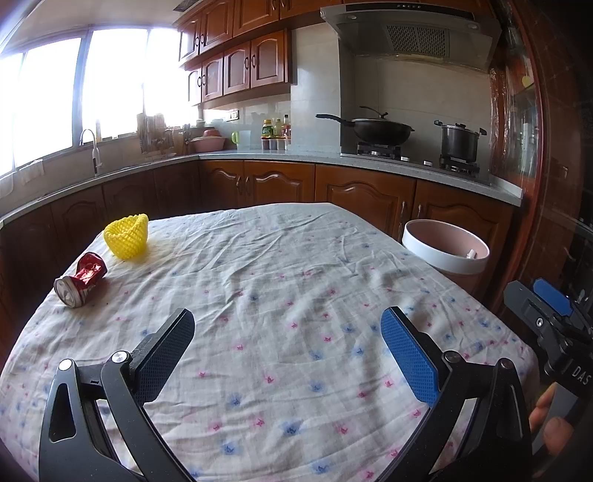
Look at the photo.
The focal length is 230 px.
### Is the distance from the camera to point 192,96 greater than the distance to point 449,257? Reply YES or NO.
YES.

### Depth reading at point 97,249, in centimetres? Roughly is fine.
37 centimeters.

### What distance is there between point 130,192 and point 97,249, in centimetres? Roughly is fine.
94 centimeters.

### Which is farther out, point 231,168 or point 332,345?
Point 231,168.

### Could you estimate how far point 130,192 is from the camera, in centimetres? Roughly is fine.
110 centimeters.

### Distance of point 332,345 relative to point 449,257, in centimetres? Roughly is fine.
26 centimeters.

### distance camera point 157,315
I need it in centimetres. Roughly is fine.
23 centimeters.

### If I drew a straight line from point 192,96 to point 231,168, how long would it be, in centimetres? Roughly is fine.
108 centimeters.

